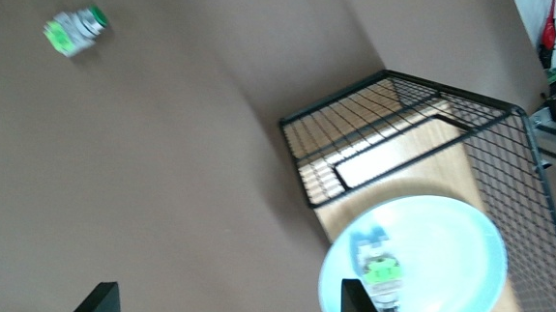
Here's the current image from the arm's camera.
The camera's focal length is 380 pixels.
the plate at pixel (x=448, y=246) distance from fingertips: 12 inches
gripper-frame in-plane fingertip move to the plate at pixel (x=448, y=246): 8 inches to the right / 2 inches down
